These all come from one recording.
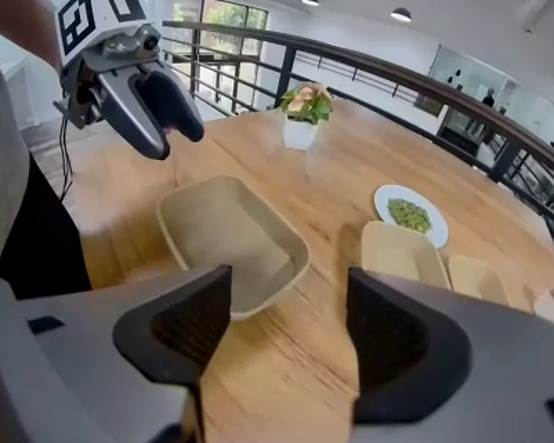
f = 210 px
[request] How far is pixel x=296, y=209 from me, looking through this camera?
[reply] 319 millimetres
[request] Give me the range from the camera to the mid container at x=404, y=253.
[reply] 280 millimetres
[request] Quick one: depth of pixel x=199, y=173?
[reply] 333 millimetres
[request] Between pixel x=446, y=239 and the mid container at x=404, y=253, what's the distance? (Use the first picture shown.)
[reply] 117 millimetres
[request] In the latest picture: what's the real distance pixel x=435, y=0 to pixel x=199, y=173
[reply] 6271 millimetres
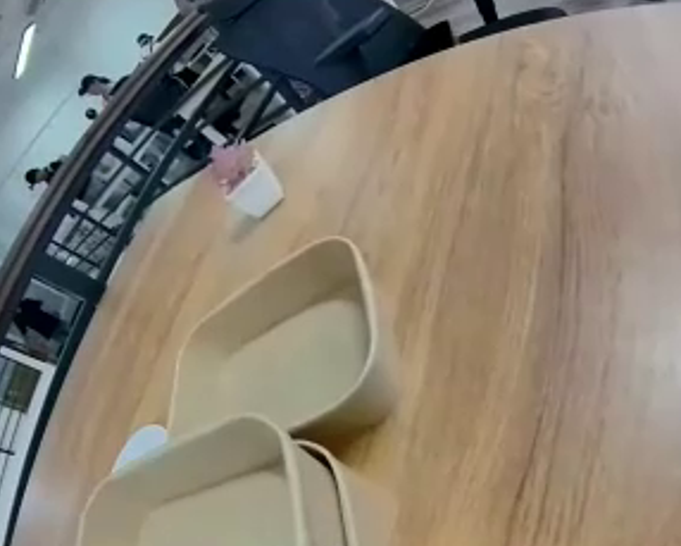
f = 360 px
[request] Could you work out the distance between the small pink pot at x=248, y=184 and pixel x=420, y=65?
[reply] 238 millimetres
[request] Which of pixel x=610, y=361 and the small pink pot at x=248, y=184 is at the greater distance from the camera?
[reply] The small pink pot at x=248, y=184
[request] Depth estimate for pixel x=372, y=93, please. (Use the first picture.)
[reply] 4670 millimetres
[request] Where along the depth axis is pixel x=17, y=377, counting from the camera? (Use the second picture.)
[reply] 3605 millimetres
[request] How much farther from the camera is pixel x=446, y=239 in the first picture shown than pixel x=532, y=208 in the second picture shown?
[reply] 99 millimetres
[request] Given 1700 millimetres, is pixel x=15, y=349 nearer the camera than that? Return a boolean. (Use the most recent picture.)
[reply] False
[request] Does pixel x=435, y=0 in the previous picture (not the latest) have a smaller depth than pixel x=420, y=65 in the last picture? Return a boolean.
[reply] False
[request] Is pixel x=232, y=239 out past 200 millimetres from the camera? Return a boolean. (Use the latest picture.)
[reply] True
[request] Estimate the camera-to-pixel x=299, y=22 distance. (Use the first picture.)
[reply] 4369 millimetres
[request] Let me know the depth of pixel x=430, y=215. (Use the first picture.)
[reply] 346 millimetres
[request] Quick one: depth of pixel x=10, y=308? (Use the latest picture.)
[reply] 657 millimetres
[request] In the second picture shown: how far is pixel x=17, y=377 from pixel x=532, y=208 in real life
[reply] 5691 millimetres
